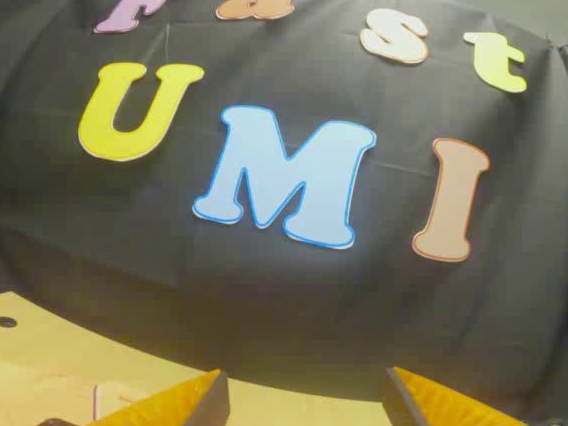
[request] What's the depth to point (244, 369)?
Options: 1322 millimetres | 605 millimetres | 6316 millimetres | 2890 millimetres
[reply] 605 millimetres
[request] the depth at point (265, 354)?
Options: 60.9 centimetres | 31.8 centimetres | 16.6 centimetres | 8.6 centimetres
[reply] 60.9 centimetres
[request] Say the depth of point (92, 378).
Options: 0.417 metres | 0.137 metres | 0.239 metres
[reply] 0.417 metres
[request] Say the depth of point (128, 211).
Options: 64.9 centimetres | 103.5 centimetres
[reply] 64.9 centimetres
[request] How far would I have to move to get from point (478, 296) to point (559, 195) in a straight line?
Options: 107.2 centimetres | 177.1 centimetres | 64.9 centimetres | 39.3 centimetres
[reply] 39.3 centimetres
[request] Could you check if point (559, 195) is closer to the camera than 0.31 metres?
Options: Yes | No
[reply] No
